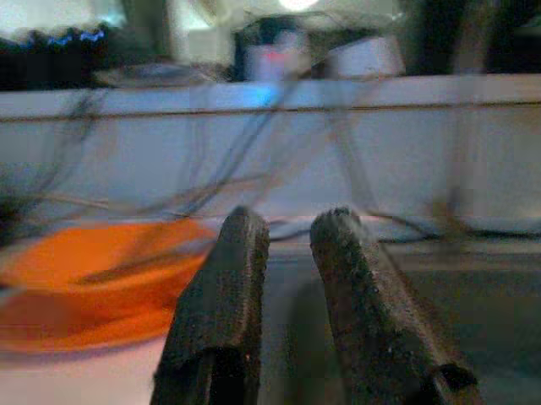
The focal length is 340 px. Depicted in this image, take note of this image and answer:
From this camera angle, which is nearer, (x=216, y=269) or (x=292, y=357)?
(x=216, y=269)

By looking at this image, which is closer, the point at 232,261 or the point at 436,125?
the point at 232,261

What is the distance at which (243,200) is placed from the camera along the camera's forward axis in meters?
0.52

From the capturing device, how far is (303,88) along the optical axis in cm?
46.3

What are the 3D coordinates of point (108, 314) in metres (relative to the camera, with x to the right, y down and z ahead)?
(-0.143, 0.107, 0.301)

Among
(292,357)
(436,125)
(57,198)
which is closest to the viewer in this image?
(292,357)

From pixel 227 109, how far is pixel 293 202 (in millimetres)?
166

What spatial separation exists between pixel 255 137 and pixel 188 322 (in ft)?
1.44

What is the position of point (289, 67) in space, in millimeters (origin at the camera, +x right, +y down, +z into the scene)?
(29, -177, 476)

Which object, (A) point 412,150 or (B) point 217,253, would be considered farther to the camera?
(A) point 412,150

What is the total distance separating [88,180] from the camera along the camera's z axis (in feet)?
1.74

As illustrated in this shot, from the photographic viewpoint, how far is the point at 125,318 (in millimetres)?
304

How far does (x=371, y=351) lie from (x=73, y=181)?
0.57 m

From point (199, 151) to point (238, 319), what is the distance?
0.46m

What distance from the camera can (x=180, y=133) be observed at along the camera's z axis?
500 mm

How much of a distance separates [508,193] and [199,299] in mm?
568

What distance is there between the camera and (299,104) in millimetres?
467

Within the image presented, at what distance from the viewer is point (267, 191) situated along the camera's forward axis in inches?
20.24

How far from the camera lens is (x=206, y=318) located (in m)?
0.06

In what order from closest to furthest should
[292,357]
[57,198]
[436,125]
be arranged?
[292,357]
[436,125]
[57,198]

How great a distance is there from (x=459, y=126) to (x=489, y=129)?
7.7cm

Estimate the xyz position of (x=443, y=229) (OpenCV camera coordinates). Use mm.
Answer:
(225, 45, 436)

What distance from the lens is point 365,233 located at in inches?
3.34
